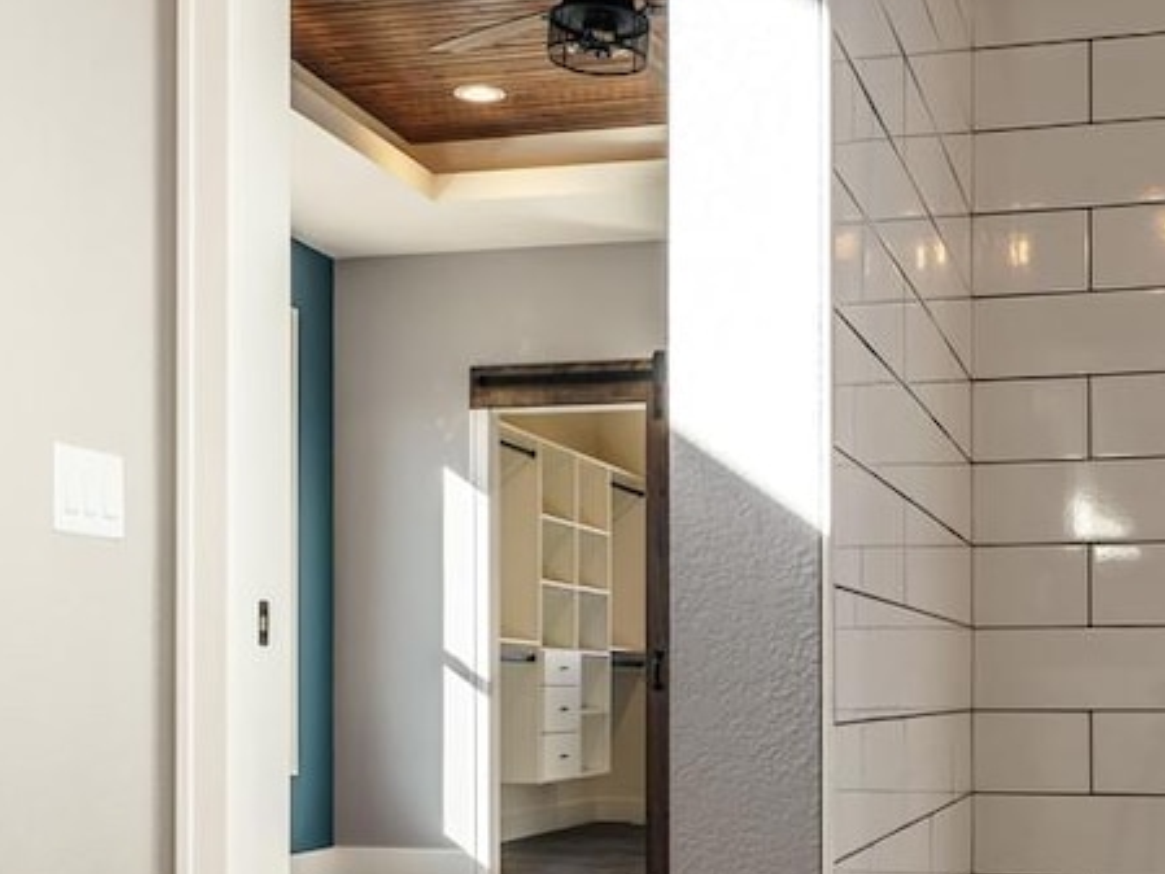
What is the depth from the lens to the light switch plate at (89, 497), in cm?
245.9
